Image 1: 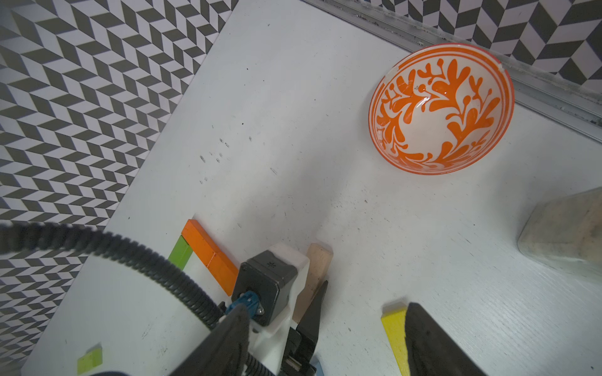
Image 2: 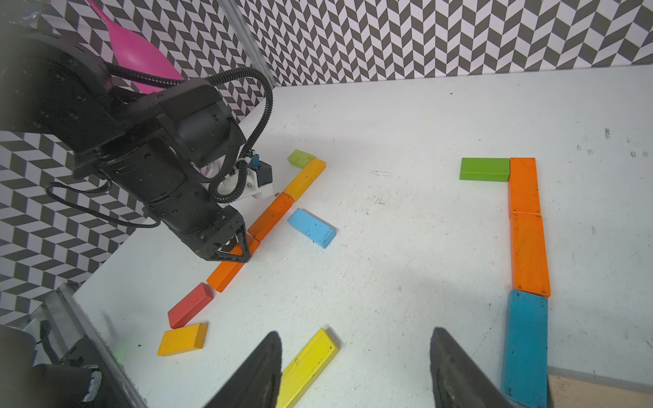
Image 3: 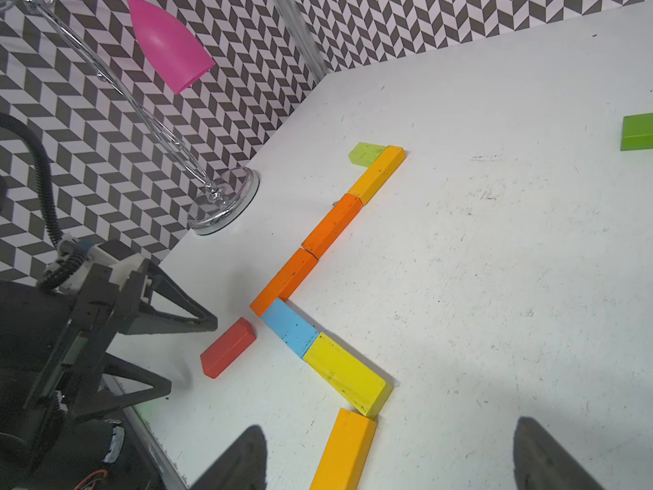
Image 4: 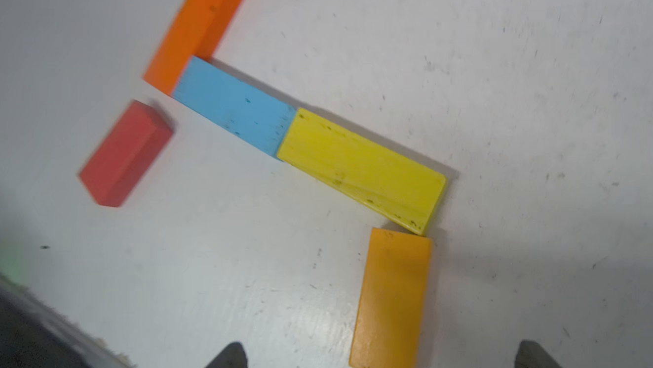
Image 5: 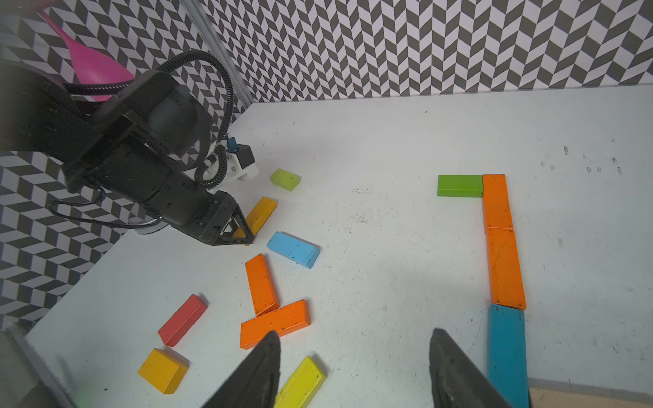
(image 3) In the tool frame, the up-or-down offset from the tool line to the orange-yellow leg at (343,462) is 13 cm down.
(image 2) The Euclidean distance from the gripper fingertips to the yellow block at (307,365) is 18 cm.
